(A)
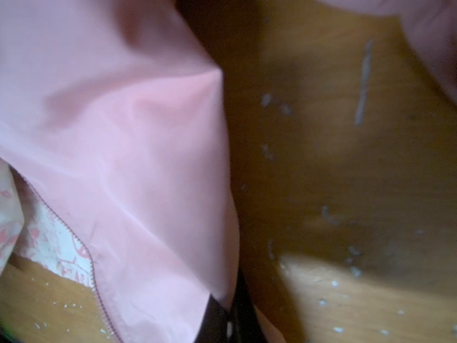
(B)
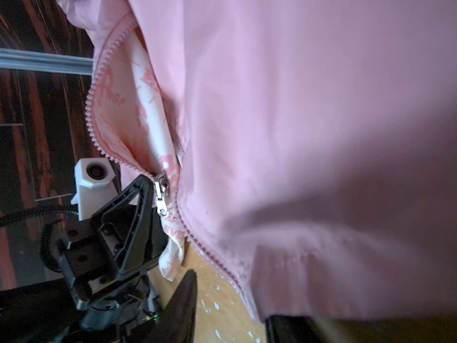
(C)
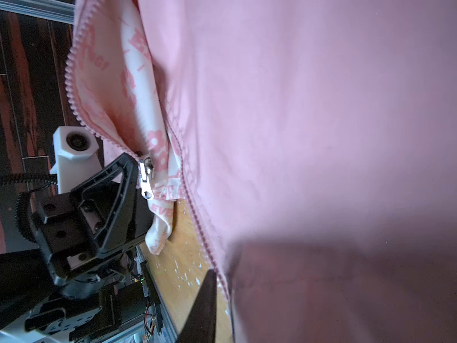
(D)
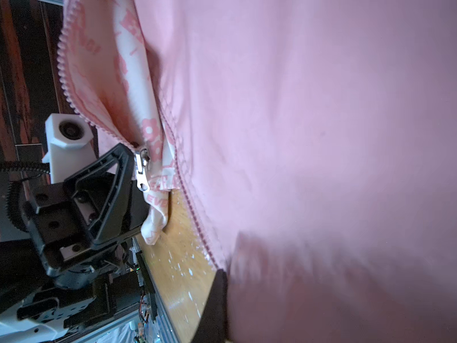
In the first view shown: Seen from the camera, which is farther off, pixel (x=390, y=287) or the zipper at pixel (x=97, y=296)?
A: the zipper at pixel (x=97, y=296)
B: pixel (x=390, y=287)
A
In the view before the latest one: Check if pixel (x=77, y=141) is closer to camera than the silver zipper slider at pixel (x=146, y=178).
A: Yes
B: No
B
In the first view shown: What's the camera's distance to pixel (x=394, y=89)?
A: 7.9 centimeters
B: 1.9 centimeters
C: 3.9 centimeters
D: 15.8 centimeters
A
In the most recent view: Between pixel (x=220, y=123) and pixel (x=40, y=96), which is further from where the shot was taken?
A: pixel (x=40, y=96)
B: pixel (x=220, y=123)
A
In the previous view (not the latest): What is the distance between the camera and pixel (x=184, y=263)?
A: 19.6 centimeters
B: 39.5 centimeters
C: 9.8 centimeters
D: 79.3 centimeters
A
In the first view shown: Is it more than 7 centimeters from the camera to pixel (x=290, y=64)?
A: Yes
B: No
A
